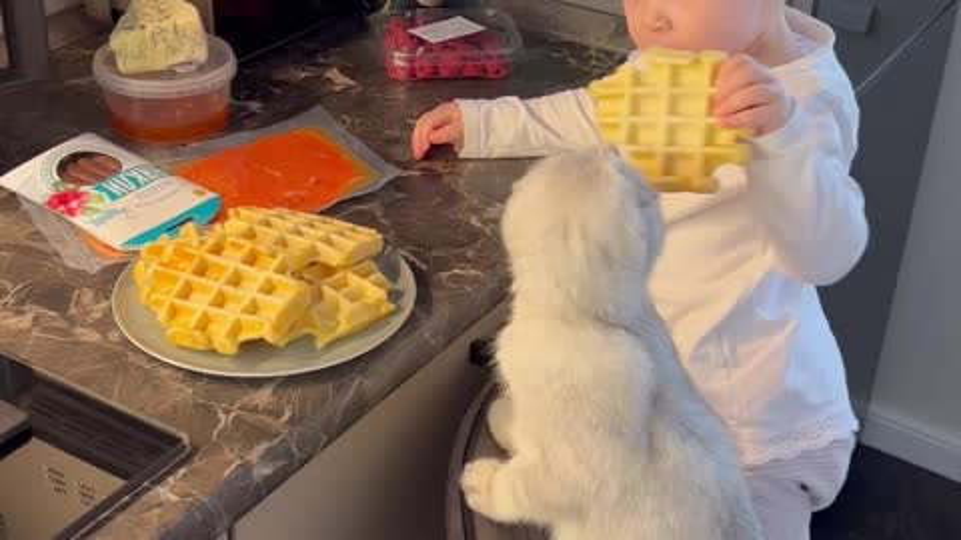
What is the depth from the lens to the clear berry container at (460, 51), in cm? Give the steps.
Opposite edges: (381, 47), (523, 43)
Real size parallel to the image plane: about 14.8 cm
Size in pixels = sqrt((523 - 381)^2 + (47 - 43)^2) = 142 px
Focal length: about 1490 px
Distance = focal length * real size / size in pixels = 1490 * 14.8 / 142 = 155.3 cm
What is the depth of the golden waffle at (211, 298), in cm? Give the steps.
Opposite edges: (137, 289), (312, 289)
Real size parallel to the image plane: about 13.1 cm
Size in pixels = 312 - 137 = 175 px
Distance = focal length * real size / size in pixels = 1490 * 13.1 / 175 = 111.5 cm
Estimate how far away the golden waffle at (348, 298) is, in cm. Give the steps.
Opposite edges: (288, 335), (392, 287)
Real size parallel to the image plane: about 8.7 cm
Size in pixels = sqrt((392 - 288)^2 + (335 - 287)^2) = 115 px
Distance = focal length * real size / size in pixels = 1490 * 8.7 / 115 = 112.7 cm
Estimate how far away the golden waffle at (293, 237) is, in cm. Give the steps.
Opposite edges: (223, 222), (382, 250)
Real size parallel to the image plane: about 12.8 cm
Size in pixels = sqrt((382 - 223)^2 + (250 - 222)^2) = 161 px
Distance = focal length * real size / size in pixels = 1490 * 12.8 / 161 = 118.5 cm
